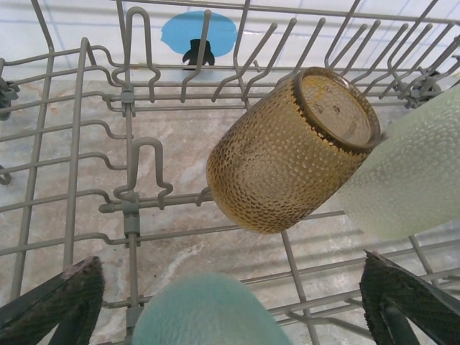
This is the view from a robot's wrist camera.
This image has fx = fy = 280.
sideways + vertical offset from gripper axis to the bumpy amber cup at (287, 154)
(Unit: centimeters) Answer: right by 2.5, up by 2.3
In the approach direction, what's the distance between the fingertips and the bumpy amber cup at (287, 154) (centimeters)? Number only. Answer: 4.7
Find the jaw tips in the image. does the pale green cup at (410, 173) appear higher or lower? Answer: higher
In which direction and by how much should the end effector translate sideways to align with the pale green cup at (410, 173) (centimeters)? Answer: right by 10.7
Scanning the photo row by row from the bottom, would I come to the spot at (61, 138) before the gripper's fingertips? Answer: no
